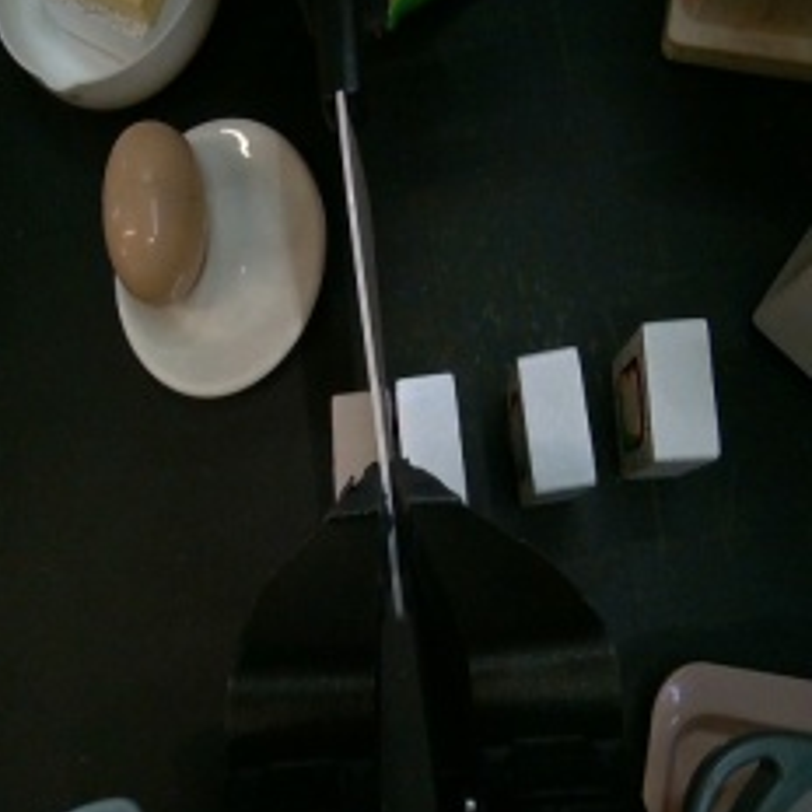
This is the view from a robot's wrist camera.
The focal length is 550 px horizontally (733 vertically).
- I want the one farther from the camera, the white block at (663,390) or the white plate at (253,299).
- The white plate, it's more distant.
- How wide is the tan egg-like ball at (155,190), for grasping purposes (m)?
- Roughly 0.044 m.
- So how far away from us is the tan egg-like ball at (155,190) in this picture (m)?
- I'd estimate 0.243 m.
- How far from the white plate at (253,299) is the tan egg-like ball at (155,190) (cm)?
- Around 5.6 cm, point to point.
